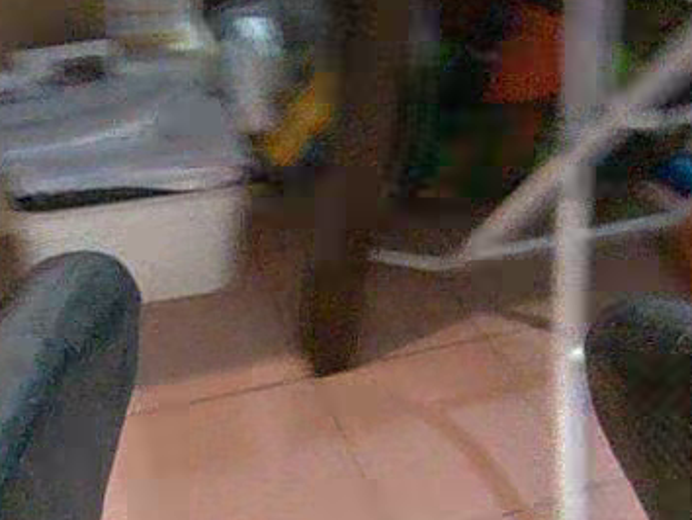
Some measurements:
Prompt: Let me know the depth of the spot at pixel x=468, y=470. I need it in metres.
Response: 1.018 meters

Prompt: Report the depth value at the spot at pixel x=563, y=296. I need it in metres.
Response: 0.964 meters

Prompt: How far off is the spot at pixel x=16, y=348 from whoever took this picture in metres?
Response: 0.074 meters

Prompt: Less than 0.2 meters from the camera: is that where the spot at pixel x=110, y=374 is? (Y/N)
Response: Y

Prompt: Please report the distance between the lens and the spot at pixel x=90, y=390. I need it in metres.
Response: 0.082 meters

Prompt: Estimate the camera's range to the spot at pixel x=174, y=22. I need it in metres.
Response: 1.218 meters

